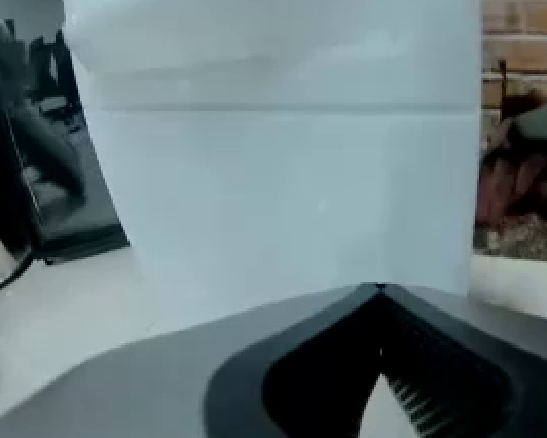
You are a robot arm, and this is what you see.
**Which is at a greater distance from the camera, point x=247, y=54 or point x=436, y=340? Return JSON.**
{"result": "point x=247, y=54"}

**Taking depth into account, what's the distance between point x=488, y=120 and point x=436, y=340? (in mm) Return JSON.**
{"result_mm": 479}

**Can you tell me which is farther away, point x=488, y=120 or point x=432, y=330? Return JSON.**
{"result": "point x=488, y=120"}

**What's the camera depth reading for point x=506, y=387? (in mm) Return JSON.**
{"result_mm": 52}

